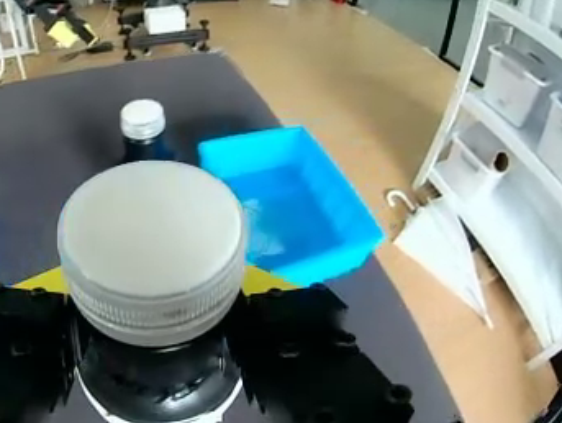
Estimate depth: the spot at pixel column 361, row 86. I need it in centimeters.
245.2 centimeters from the camera.

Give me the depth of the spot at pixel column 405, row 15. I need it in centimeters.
It's 332.3 centimeters away.

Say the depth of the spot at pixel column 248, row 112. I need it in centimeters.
Close to 65.8 centimeters.

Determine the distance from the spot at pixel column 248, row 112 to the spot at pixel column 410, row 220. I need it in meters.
About 1.175 meters apart.

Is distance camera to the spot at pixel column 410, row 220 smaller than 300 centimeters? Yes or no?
yes

